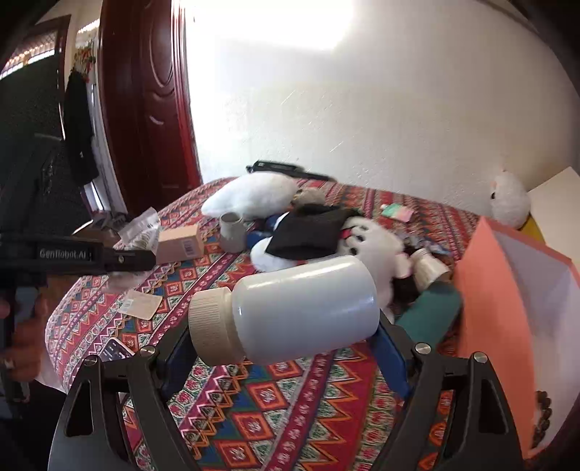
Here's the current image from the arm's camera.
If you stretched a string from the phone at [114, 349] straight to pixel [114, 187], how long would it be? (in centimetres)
167.9
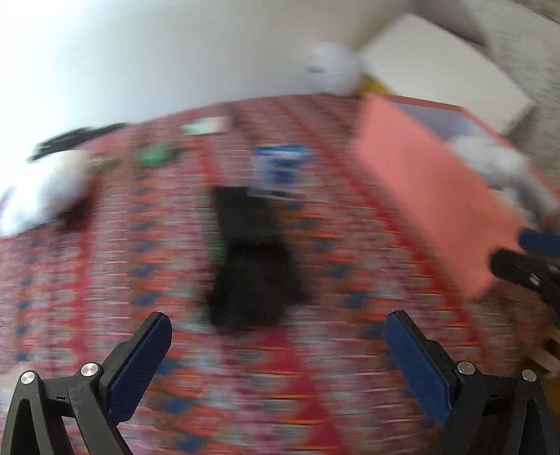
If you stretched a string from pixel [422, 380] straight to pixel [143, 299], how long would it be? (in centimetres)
28.0
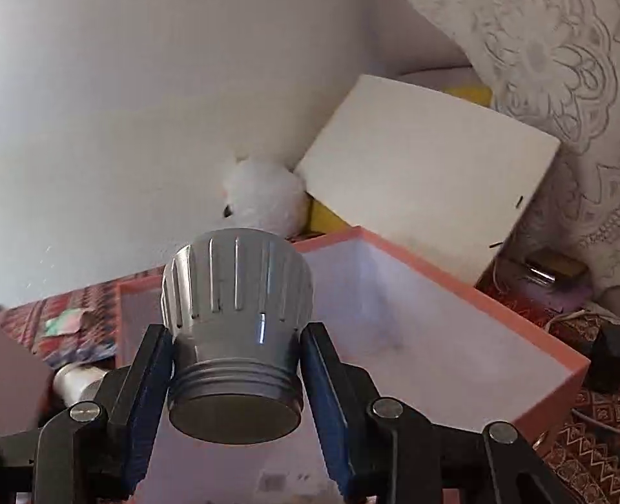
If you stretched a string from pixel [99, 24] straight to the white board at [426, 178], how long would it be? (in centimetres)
71.9
